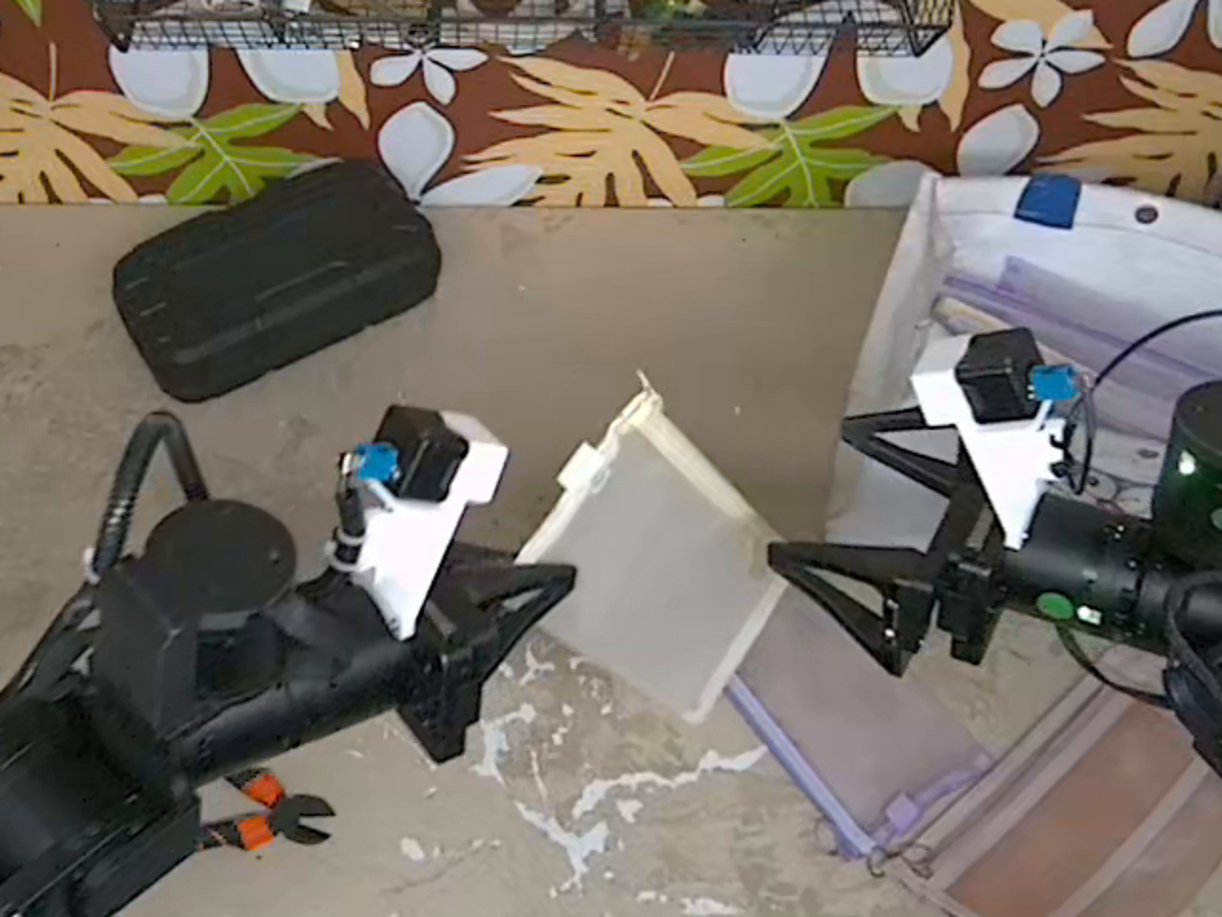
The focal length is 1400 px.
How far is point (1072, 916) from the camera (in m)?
0.83
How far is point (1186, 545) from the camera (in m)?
0.57
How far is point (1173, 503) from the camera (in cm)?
56.7
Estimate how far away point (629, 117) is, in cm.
118.5
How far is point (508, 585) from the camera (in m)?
0.62
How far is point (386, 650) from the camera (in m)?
0.59
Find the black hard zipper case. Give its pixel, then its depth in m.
(350, 239), 1.146 m
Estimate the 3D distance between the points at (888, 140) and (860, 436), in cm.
55.7
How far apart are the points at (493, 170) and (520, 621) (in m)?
0.66
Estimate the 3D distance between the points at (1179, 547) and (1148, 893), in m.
0.39
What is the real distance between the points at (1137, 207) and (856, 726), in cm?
39.6
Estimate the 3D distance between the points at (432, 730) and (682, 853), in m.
0.36
